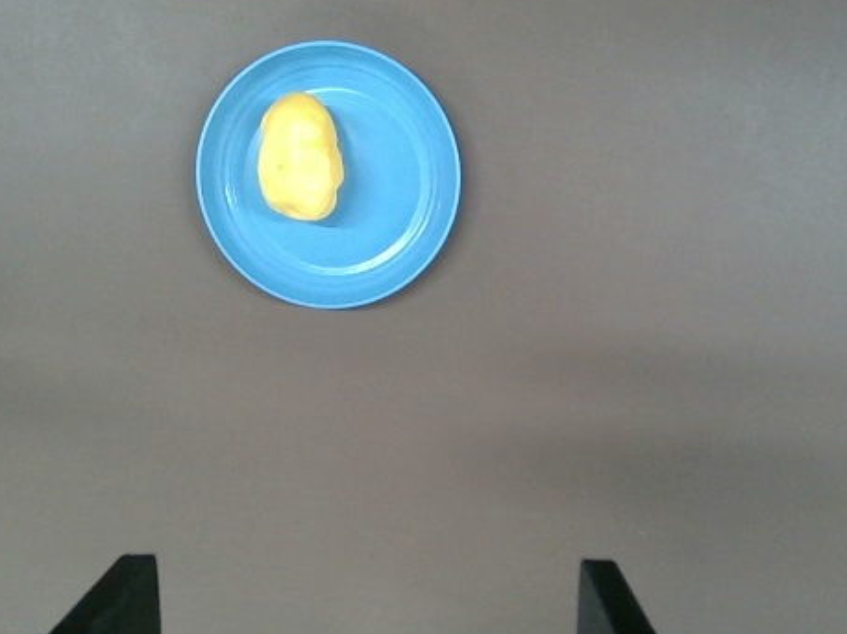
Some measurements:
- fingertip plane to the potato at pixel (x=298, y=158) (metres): 0.365
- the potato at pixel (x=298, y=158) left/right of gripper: left
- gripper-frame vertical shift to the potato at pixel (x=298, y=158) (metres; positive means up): 0.131
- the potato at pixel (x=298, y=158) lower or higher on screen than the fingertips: higher
